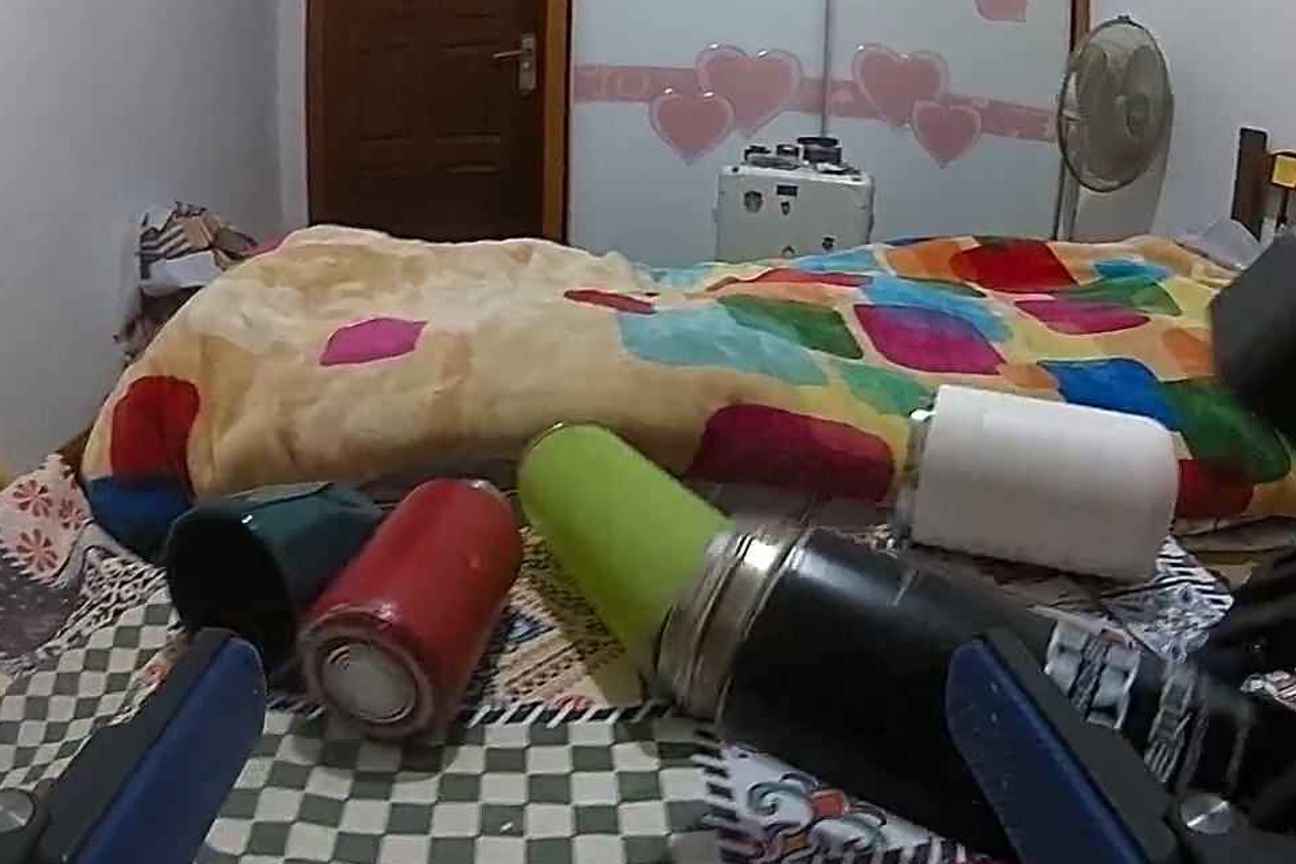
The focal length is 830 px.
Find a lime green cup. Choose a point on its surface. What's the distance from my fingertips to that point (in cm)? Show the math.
Where the fingertips would meet: at (607, 615), depth ≈ 13.1 cm
Lime green cup: at (622, 531), depth ≈ 32.1 cm
Ahead = object depth − fingertip depth = 32.1 − 13.1 = 19.0 cm
Right of the fingertips ≈ 0.6 cm
Down from the fingertips ≈ 1.7 cm
Total distance = √(ahead² + right² + down²) = √(19.0² + 0.6² + 1.7²) = 19.1 cm
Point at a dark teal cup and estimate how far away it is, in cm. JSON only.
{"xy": [246, 565], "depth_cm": 29.5}
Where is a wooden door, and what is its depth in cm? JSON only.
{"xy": [427, 7], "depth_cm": 255.8}
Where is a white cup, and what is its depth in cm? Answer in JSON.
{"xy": [1045, 491], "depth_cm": 35.1}
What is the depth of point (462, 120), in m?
2.695
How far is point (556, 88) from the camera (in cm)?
208.1
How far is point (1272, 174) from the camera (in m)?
1.267
